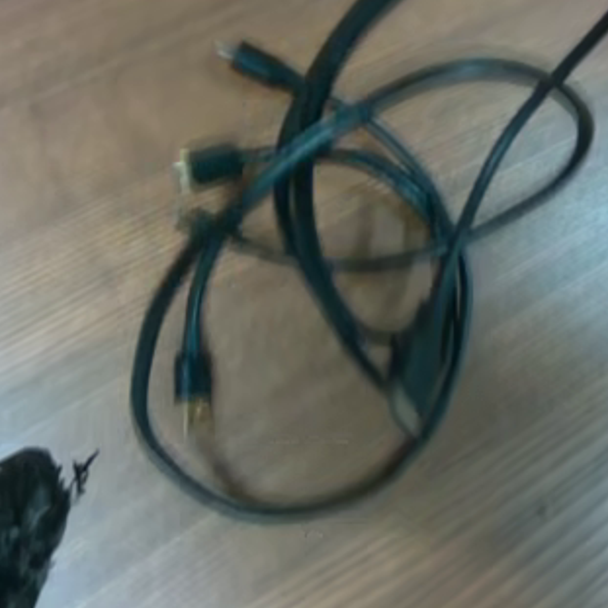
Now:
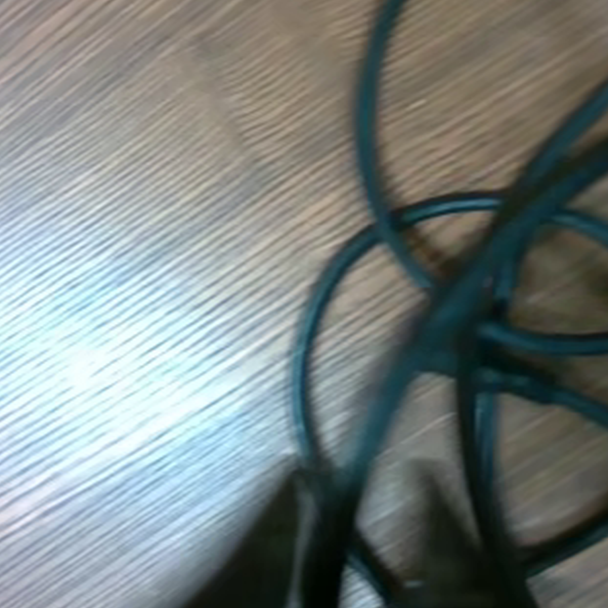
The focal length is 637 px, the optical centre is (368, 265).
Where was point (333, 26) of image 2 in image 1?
[134, 112]
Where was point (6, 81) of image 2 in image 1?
out of view
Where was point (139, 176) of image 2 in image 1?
out of view
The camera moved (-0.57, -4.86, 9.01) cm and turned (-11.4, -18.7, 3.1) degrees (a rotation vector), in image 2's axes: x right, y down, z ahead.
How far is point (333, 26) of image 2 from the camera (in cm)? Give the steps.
Same point in image 1: (134, 112)
Lens distortion: small
With the camera's turn undone = (134, 112) rotated by (11.4, 18.7, -3.1) degrees = (333, -9)
Shift in y = -9 − 26 = -35 px
Pixels from centre = -9 − 265 = -274 px
Depth = (focal length × move down − pixels from centre × move ahead) ÷ shift = (637 × (-4.86) − (-274) × 9.01) ÷ (-35) = (-3095.82 − (-2468.74)) ÷ (-35) = -627.08 ÷ (-35) = 17.9 cm
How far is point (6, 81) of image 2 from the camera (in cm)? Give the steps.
Same point in image 1: out of view, so can't triangulate
Depth ≈ 19.6 cm
